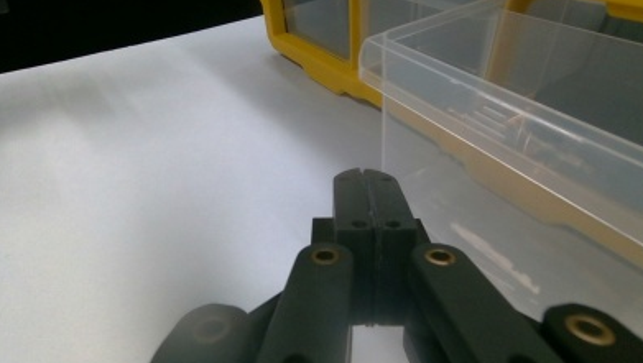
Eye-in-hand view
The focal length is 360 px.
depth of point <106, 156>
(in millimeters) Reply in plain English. Point <106, 156> sits 264 millimeters from the camera.
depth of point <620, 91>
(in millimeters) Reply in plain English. Point <620, 91> sits 145 millimeters from the camera.
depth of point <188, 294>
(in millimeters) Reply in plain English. Point <188, 294> sits 173 millimeters from the camera.
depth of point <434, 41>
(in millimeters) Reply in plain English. Point <434, 41> sits 148 millimeters from the camera.
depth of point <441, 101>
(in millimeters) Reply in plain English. Point <441, 101> sits 109 millimeters from the camera.
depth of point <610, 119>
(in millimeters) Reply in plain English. Point <610, 119> sits 154 millimeters from the camera.
